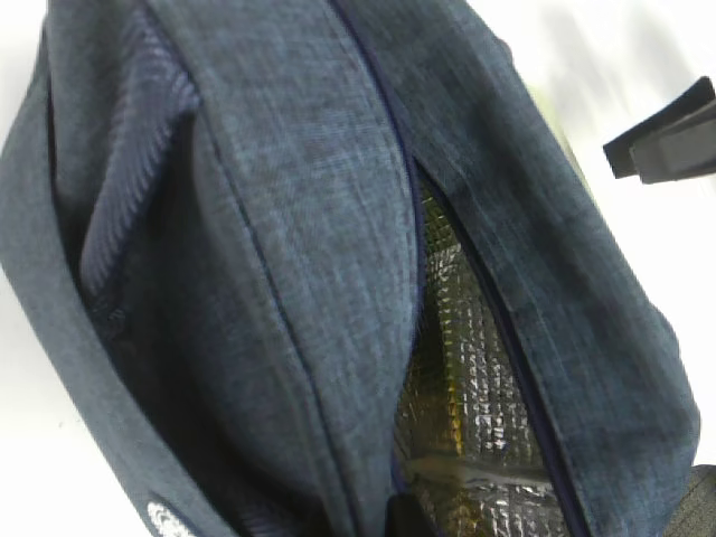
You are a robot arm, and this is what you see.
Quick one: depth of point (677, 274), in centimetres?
Somewhere near 43.4 centimetres.

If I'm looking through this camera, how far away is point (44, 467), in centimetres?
Its depth is about 24.9 centimetres.

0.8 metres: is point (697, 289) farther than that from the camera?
no

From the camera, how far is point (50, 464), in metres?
Close to 0.251 metres.

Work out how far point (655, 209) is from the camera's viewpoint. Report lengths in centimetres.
I'd estimate 43.8 centimetres.

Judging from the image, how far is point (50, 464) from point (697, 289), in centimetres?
Best guess: 45.4 centimetres.

